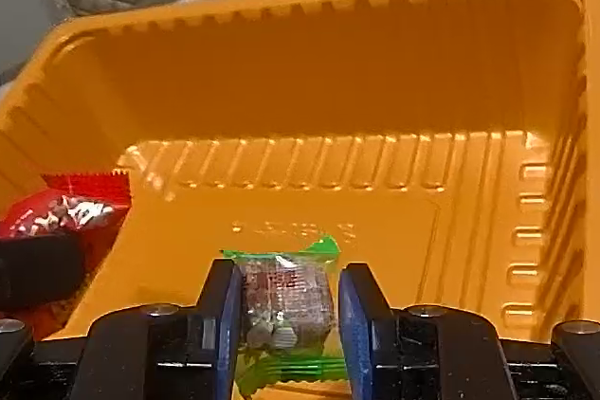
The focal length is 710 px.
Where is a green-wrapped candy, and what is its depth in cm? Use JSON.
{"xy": [285, 297], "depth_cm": 12.9}
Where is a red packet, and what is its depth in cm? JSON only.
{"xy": [67, 207], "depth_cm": 20.1}
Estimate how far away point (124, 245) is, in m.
0.325
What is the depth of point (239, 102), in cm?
33.8
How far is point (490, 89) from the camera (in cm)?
28.6
